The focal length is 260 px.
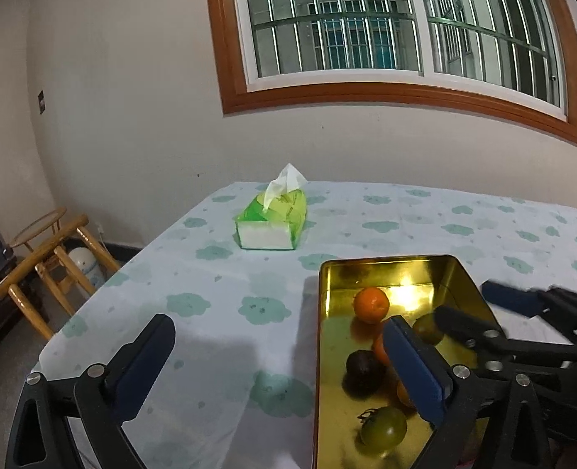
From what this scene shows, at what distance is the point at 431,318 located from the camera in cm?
19.9

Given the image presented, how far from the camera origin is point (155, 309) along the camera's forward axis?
12.10 inches

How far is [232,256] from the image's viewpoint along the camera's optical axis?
0.407 m

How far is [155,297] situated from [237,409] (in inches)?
8.46

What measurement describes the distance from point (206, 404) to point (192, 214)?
0.469 m

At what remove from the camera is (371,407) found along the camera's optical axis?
17.6 cm

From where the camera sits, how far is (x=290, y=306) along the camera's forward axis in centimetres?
29.9

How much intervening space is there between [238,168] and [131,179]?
699mm

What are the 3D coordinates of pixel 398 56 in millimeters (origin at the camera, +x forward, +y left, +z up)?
(754, -439, 700)

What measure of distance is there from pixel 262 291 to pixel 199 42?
983mm

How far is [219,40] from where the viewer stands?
28.61 inches

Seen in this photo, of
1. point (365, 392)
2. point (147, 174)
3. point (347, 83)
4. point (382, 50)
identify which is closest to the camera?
point (365, 392)

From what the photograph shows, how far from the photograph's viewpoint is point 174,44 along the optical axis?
2.513 ft

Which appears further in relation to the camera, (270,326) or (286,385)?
(270,326)

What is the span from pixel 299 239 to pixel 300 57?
0.878 metres

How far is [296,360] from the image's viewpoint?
0.758 ft

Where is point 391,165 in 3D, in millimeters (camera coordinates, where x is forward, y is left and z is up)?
(790, -346, 233)

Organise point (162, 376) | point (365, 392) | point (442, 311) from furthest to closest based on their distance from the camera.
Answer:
point (162, 376), point (365, 392), point (442, 311)

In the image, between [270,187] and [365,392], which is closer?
[365,392]

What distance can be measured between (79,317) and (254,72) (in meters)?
1.006

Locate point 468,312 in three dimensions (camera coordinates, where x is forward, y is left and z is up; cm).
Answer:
(22.8, -20.6, -8.6)

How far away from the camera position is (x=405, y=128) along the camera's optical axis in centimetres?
71.8

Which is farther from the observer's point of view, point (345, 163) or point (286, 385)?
point (345, 163)
